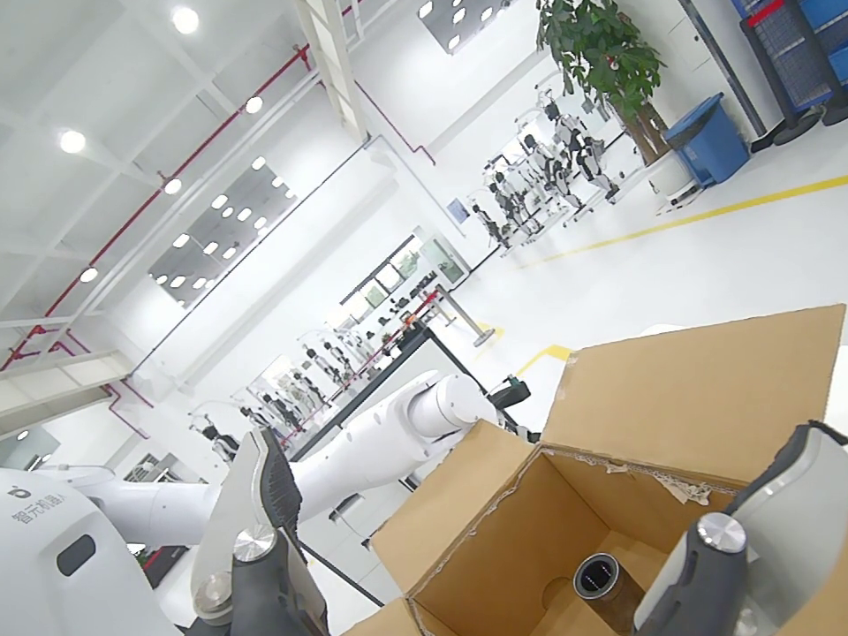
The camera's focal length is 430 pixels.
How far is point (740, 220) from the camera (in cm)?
255.9
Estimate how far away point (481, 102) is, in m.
5.74
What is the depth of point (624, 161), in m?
5.03
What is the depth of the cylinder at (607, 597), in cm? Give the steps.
True size ≈ 4.7 cm
Edges: (594, 611), (630, 575)
Size in the image = √((630 - 594)² + (611 - 575)²) = 51 px
Distance = focal length · true size / size in the image = 430 · 4.7 / 51 = 39.6 cm
